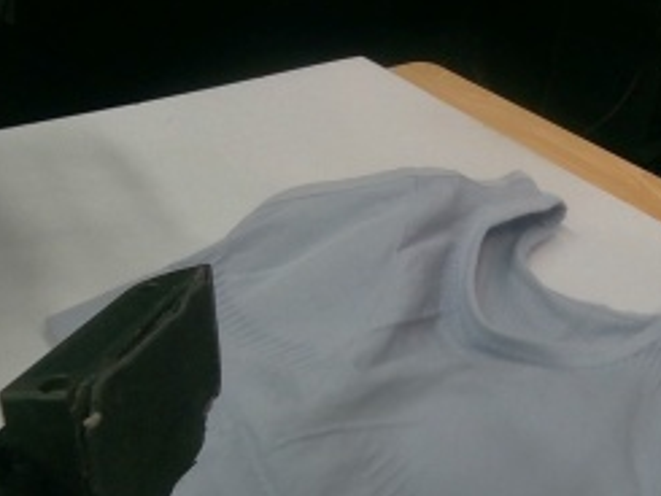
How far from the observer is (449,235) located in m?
0.33

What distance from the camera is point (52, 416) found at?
0.06 m

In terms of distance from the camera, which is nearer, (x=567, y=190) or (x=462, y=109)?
(x=567, y=190)

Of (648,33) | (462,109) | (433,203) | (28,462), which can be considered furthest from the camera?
(648,33)

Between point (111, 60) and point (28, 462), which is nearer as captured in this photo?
point (28, 462)

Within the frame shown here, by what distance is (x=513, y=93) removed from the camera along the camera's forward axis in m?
1.64

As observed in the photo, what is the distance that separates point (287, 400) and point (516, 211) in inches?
7.40

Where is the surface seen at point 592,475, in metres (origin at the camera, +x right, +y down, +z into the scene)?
(0.112, 0.098, 0.235)

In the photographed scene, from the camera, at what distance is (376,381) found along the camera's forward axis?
26.0cm

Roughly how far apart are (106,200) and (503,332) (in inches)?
11.49

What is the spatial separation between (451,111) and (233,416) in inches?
15.46

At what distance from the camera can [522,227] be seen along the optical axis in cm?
37.1

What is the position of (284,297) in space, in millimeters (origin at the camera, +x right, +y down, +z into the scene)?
(-22, 26, 308)

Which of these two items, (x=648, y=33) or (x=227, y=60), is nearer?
(x=227, y=60)

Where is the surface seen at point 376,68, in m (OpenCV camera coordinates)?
(0.052, -0.196, 0.645)

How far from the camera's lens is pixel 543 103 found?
1607mm

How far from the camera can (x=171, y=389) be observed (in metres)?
0.08

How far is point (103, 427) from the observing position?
0.07 m

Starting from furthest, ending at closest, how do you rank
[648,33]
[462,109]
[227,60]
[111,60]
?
[648,33] > [227,60] > [111,60] > [462,109]

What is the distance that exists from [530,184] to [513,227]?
0.154ft

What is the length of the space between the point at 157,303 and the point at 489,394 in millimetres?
216

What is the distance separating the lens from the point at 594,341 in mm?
304

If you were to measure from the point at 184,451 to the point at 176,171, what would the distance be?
1.336 feet
